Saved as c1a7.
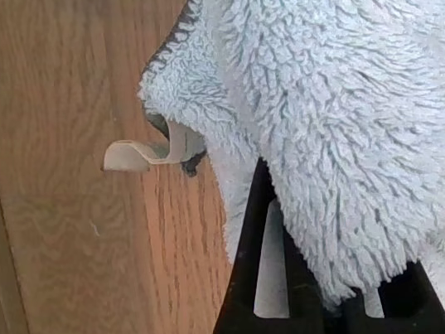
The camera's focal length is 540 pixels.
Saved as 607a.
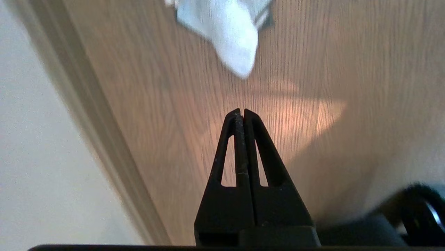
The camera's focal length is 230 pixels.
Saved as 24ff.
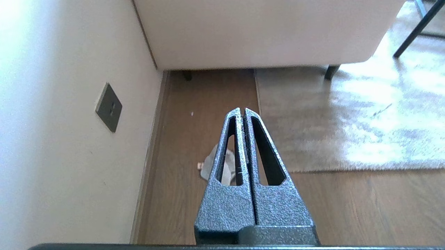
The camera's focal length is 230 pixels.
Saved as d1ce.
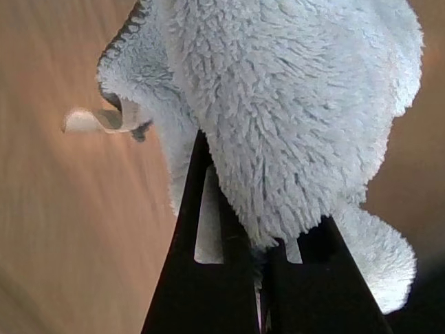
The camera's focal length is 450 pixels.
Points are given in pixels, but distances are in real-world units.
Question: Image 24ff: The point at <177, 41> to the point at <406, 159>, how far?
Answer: Straight line: 911mm.

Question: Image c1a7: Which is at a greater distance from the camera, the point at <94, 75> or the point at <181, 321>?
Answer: The point at <181, 321> is more distant.

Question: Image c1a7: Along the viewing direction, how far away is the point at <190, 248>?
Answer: That's 532mm.

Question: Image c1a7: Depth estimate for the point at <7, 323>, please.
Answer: Roughly 538mm.

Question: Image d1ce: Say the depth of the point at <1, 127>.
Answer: It's 321mm away.

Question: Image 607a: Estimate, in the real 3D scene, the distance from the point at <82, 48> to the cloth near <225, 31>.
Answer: roughly 232mm

